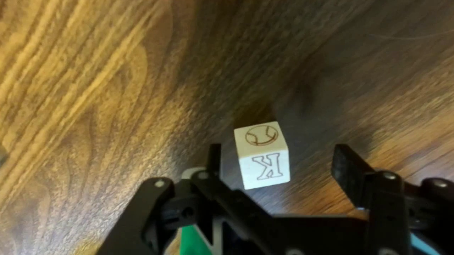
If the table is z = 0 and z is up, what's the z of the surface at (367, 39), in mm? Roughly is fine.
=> Its height is 0 millimetres.
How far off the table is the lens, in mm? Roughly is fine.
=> The camera is at 147 millimetres.
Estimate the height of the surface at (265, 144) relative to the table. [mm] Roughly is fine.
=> Its height is 23 millimetres.
